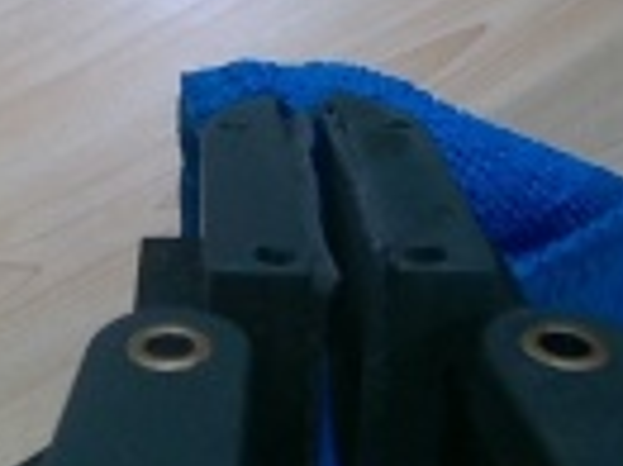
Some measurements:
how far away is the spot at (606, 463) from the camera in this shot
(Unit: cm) Roughly 6.3 centimetres from the viewpoint.
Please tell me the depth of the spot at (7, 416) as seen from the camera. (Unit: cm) 25.5 centimetres.
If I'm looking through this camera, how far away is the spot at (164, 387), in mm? It's 69 millimetres away.
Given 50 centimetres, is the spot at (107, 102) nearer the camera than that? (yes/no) Yes
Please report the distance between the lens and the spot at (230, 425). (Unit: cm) Close to 6.5 centimetres.
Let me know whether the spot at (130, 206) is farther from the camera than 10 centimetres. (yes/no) Yes
